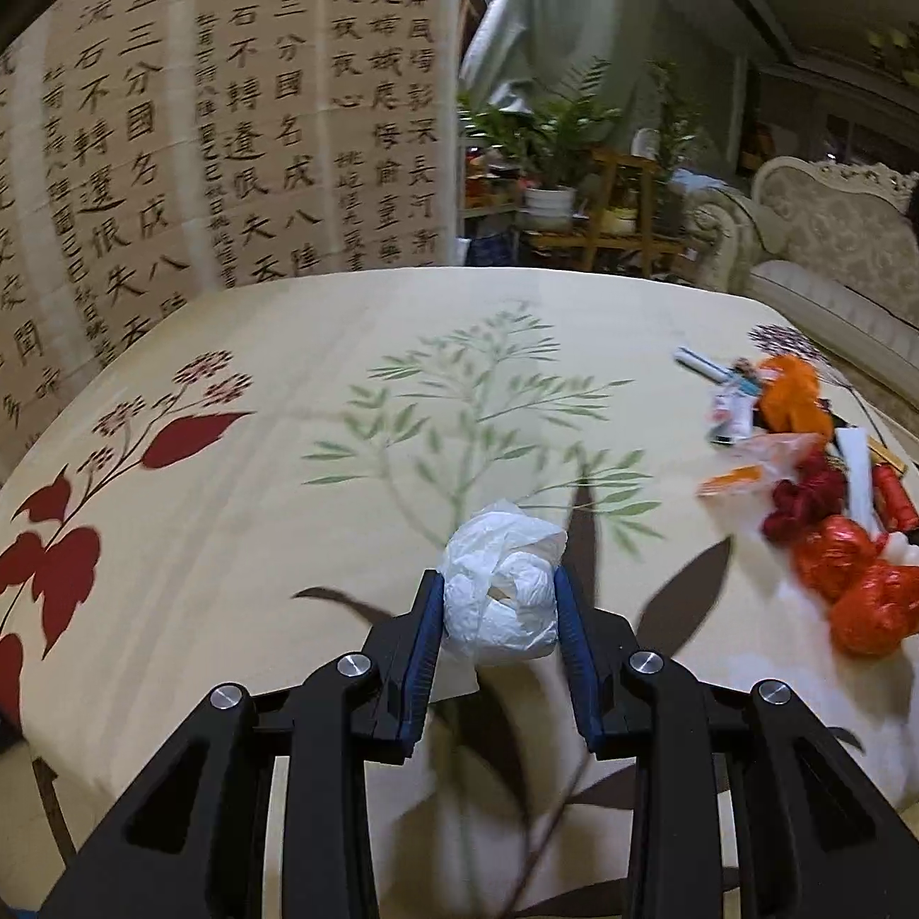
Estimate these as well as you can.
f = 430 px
> What's the actual width across the white tissue seen at 502,556?
[1] 52 millimeters
[2] 30 millimeters
2
> Is the white tissue seen at 502,556 or the red bag seen at 828,560 the nearer one?
[1] the red bag
[2] the white tissue
2
> Let me check the distance from the white tissue seen at 502,556 to the red bag seen at 828,560.
[1] 316 millimeters
[2] 155 millimeters
[3] 1304 millimeters
[4] 642 millimeters
2
